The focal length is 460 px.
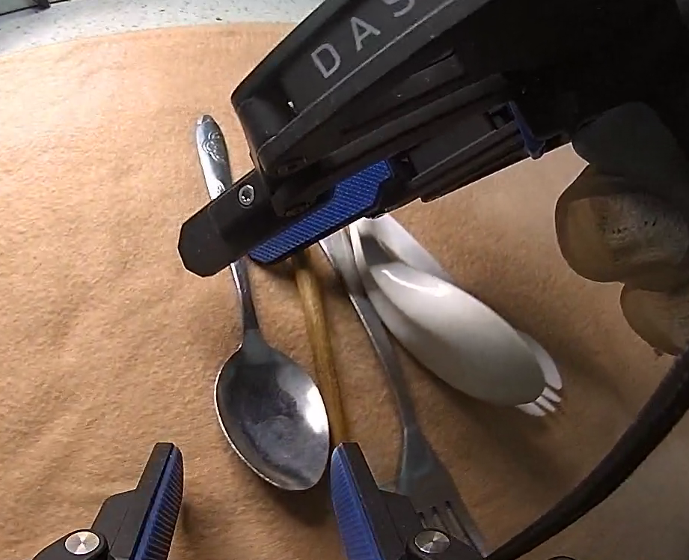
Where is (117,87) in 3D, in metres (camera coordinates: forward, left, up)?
(0.196, 0.107, 0.100)

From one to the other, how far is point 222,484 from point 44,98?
7.74 inches

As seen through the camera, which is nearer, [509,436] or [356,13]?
[356,13]

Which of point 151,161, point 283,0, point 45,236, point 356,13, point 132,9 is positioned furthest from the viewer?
point 283,0

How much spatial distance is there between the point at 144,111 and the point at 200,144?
0.036 m

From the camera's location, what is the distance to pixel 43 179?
0.508 feet

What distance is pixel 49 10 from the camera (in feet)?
0.968

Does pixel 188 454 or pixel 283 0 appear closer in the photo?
pixel 188 454

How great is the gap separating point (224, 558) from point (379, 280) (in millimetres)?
102

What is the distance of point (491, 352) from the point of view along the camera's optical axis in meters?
0.143

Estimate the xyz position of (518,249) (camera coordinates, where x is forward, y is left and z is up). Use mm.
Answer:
(213, -85, 16)

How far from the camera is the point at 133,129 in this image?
183mm

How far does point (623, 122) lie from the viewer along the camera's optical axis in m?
0.078

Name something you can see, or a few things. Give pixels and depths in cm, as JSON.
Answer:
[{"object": "tan mat", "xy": [26, 257], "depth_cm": 13.5}, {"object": "metal fork", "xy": [407, 437], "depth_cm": 14.5}, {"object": "white spork", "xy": [467, 332], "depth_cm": 14.2}, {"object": "metal spoon", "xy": [269, 418], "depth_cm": 12.9}, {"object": "red-tipped wooden chopstick", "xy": [318, 332], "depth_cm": 15.4}]

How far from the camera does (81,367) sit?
12.3 centimetres

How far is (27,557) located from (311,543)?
0.083 meters

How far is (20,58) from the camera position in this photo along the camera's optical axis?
0.617ft

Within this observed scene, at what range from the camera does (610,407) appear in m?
0.183
